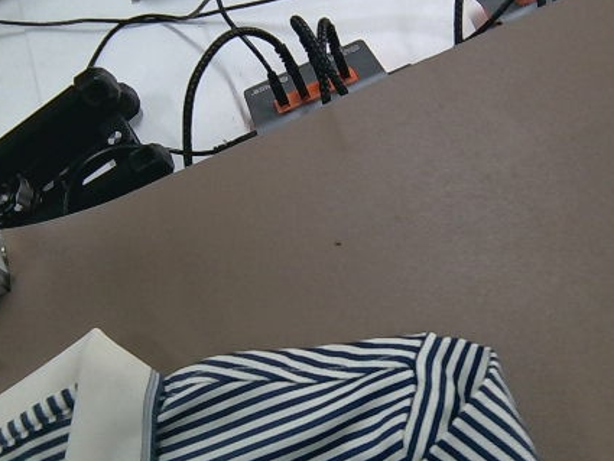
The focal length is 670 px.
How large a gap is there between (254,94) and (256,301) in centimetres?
20.9

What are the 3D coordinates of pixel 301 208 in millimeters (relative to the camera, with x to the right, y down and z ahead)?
(-3, -10, 325)

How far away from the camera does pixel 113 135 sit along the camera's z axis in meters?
0.47

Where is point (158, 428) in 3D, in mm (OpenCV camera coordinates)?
(-63, 84, 281)

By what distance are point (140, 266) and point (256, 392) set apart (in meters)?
0.09

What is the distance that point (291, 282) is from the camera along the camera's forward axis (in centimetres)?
30.9

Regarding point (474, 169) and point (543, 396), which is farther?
point (474, 169)

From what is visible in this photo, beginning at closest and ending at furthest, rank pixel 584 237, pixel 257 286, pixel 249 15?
pixel 584 237, pixel 257 286, pixel 249 15

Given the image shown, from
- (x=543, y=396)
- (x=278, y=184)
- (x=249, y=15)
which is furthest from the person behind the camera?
(x=249, y=15)

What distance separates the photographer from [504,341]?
0.27 meters

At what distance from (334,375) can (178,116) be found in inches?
11.53

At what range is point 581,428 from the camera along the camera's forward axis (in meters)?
0.25

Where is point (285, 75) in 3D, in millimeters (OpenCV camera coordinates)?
(-15, -109, 477)

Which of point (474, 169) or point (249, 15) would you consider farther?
point (249, 15)

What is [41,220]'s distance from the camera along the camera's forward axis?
1.484 ft

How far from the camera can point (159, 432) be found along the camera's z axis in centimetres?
28.2

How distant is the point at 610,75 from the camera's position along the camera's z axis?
0.32 metres

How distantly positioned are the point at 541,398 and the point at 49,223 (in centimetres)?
25.2

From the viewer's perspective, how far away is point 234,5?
21.68 inches

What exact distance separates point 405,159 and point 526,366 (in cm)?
11.4

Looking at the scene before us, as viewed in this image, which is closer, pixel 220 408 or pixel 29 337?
pixel 220 408

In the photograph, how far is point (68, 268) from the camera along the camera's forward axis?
13.27 inches

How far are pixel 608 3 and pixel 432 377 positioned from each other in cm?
21.7
